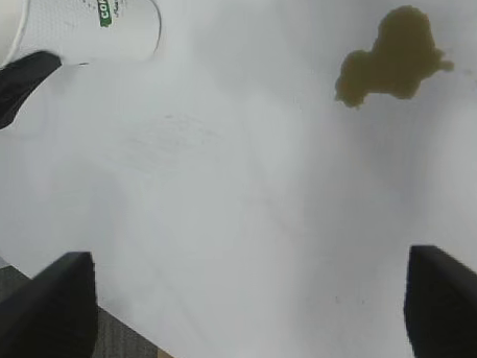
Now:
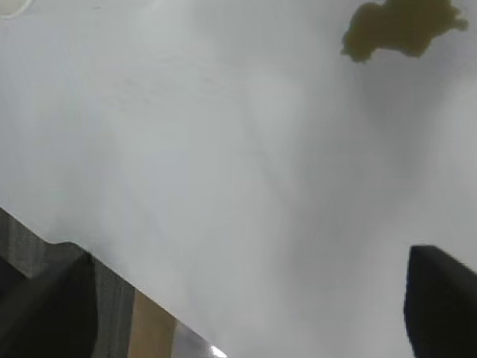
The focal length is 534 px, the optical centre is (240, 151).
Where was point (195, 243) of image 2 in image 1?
[208, 294]
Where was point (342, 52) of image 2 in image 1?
[336, 98]
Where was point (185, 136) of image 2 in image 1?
[192, 187]
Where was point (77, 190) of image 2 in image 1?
[91, 247]
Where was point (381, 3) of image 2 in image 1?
[368, 50]
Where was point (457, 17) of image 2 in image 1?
[443, 59]
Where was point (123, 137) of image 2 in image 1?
[133, 192]
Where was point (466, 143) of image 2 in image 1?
[463, 179]
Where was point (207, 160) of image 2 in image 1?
[214, 209]
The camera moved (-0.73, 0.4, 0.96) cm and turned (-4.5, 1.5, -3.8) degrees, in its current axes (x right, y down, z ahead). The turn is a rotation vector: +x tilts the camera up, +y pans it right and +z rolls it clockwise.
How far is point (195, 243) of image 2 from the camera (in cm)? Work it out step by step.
In image 1: (208, 294)
Lens distortion: small
With the camera's turn undone = (208, 294) rotated by (4.5, -1.5, 3.8) degrees = (187, 247)
Parallax in x = 187 − 195 = -8 px, too small to triangulate
Depth ≈ 42.3 cm
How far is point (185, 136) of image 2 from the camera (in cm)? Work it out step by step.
In image 1: (192, 187)
Lens distortion: small
With the camera's turn undone = (192, 187) rotated by (4.5, -1.5, 3.8) degrees = (177, 141)
Parallax in x = 177 − 185 = -8 px, too small to triangulate
Depth ≈ 41.9 cm
